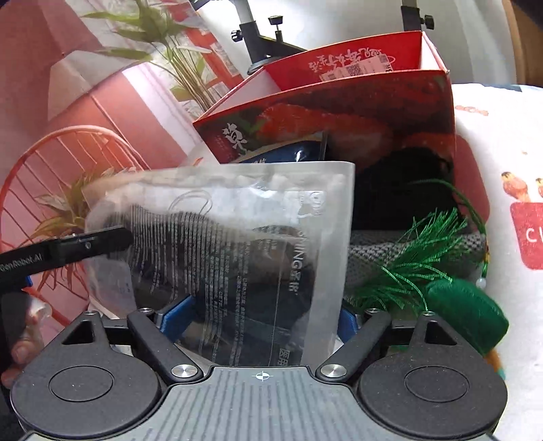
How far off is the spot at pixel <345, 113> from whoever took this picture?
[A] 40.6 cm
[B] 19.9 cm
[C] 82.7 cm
[B] 19.9 cm

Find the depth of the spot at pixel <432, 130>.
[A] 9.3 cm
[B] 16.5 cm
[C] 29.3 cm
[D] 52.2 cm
[B] 16.5 cm

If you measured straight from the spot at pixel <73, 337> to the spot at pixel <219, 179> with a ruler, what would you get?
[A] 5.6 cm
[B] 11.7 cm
[B] 11.7 cm

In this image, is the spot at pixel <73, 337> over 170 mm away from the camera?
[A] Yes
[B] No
[B] No

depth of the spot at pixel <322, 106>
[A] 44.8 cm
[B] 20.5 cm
[B] 20.5 cm

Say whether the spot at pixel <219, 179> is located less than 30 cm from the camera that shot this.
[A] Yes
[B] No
[A] Yes

